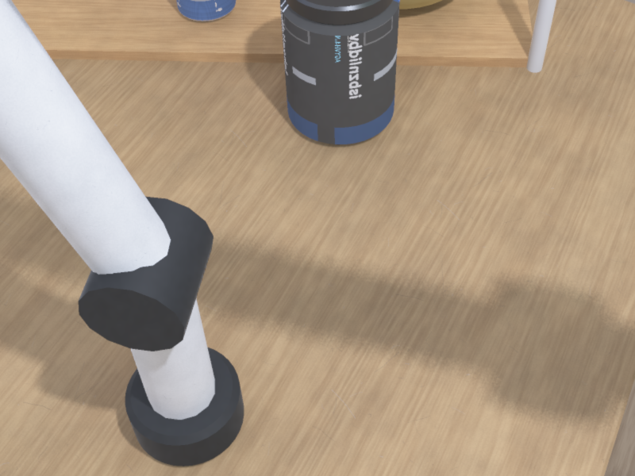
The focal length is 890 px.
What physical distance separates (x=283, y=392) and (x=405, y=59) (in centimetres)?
33.3

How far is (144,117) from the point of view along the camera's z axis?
73.0cm

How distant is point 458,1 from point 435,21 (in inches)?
1.41

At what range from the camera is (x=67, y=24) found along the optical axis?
0.798 meters

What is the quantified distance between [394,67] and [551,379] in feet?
0.861

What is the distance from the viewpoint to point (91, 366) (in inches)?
22.78

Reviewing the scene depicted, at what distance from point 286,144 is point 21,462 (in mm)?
311

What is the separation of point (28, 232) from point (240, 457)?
0.810ft

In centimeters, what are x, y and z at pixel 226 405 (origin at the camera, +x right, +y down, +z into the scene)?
(-5.3, 9.8, 51.8)

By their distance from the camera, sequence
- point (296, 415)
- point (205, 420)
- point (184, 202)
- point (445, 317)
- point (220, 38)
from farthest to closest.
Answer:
point (220, 38)
point (184, 202)
point (445, 317)
point (296, 415)
point (205, 420)

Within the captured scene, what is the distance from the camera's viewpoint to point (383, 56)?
0.646m

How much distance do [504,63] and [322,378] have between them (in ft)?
1.118

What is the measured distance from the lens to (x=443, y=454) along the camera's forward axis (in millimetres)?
532

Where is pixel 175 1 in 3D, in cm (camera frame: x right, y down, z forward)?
(-13.1, -21.8, 81.6)

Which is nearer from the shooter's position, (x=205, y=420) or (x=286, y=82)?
(x=205, y=420)

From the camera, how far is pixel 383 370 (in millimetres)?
571

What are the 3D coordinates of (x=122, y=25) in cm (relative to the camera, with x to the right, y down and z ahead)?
(-17.4, -19.0, 79.4)

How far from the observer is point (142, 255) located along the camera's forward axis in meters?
0.407

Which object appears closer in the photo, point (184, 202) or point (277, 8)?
point (184, 202)

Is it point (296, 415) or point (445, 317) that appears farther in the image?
point (445, 317)

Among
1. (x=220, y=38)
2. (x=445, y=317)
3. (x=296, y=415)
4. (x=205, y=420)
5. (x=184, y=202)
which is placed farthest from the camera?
(x=220, y=38)

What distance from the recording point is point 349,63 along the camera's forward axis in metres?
0.634

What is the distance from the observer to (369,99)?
2.188ft
